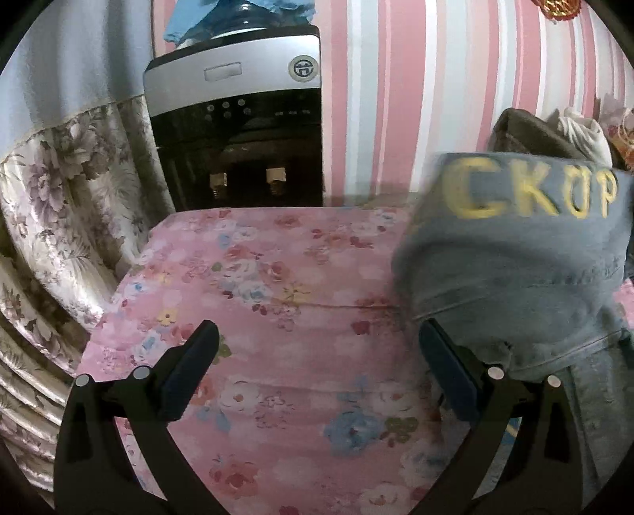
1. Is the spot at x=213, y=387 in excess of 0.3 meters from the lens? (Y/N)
N
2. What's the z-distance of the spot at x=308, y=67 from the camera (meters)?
0.321 meters, roughly.
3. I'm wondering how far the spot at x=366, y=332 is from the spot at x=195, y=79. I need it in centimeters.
Approximately 47.8 centimeters.
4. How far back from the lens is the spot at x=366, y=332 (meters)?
Close to 0.206 meters.
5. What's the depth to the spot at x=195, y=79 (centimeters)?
Its depth is about 31.5 centimeters.
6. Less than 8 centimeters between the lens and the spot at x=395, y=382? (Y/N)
N
